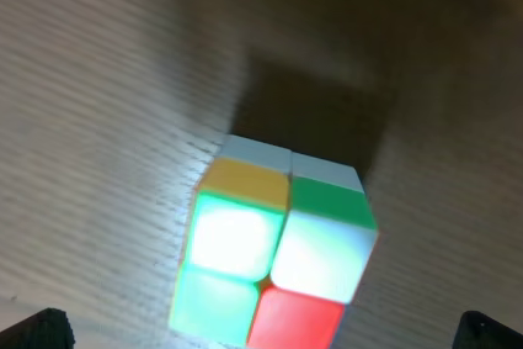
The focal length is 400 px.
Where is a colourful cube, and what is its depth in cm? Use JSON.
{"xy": [282, 234], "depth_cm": 10.6}
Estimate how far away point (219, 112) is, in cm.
14.5
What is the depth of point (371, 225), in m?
0.105
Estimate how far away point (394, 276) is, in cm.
16.4
